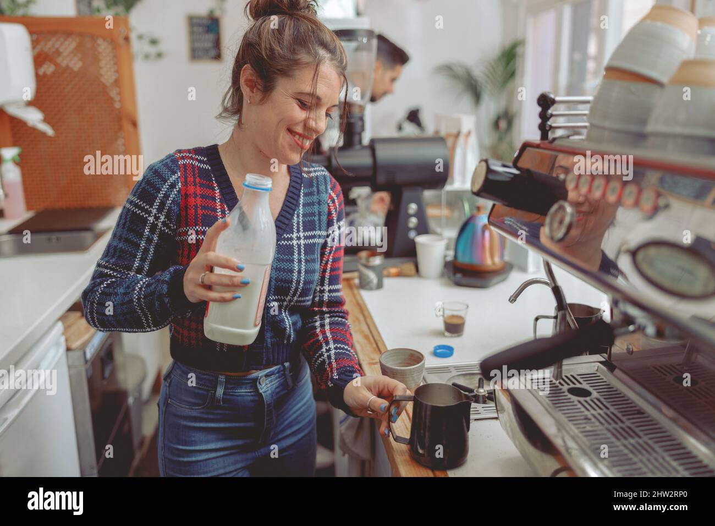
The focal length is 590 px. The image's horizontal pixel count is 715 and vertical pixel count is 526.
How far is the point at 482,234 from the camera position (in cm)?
190

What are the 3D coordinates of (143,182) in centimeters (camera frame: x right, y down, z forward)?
(-39, -15, 107)

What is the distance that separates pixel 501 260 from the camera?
6.30 ft

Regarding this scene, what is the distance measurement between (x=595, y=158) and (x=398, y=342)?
2.76 ft

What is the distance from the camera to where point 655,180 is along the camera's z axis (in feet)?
2.04

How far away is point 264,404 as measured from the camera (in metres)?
1.20

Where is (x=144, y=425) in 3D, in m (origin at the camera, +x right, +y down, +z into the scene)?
(-1.05, 0.80, 2.89)

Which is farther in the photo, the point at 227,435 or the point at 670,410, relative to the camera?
the point at 227,435

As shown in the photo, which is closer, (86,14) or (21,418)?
(21,418)

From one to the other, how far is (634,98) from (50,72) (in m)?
2.68

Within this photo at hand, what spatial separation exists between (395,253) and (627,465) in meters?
1.41

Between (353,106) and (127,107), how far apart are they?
1271 mm

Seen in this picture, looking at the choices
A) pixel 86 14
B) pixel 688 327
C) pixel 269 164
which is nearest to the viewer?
pixel 688 327

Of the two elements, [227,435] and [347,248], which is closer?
[227,435]

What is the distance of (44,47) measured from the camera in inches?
103

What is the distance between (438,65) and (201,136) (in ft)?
8.93

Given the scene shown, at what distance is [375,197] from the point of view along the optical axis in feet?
7.50

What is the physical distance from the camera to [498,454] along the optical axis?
99cm

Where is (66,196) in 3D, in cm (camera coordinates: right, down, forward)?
(-138, -31, 278)

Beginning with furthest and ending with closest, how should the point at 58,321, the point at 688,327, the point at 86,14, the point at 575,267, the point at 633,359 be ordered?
the point at 86,14, the point at 58,321, the point at 633,359, the point at 575,267, the point at 688,327

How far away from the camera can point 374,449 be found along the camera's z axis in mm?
1399

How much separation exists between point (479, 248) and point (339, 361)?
33.1 inches
